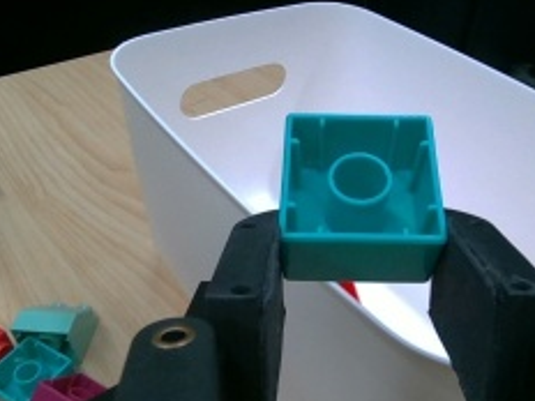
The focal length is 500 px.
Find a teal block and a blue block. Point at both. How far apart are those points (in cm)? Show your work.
Teal block: pixel (61, 323), depth ≈ 27.1 cm
Blue block: pixel (35, 362), depth ≈ 26.3 cm
Difference across the image ≈ 2.1 cm
Depth difference = 27.1 - 26.3 = 0.8 cm
Straight-line distance = √(difference across the image² + depth difference²) = √(2.1² + 0.8²) = 2.2 cm
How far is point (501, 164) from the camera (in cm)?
29.9
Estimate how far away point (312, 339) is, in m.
0.19
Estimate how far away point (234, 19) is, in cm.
30.7
